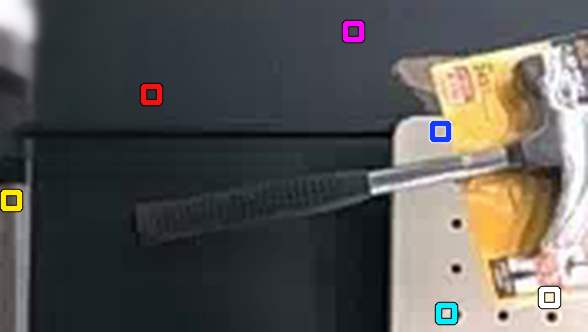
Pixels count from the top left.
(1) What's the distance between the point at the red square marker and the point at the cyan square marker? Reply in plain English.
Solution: roughly 0.262m
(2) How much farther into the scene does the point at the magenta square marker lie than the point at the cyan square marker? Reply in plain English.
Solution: The gap is 0.087m.
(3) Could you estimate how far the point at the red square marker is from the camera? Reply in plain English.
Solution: Its depth is about 0.539m.
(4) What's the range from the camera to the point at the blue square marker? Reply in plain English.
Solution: About 0.485m.
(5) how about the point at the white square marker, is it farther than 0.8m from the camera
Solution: no
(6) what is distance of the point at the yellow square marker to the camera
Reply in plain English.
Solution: 0.502m from the camera.
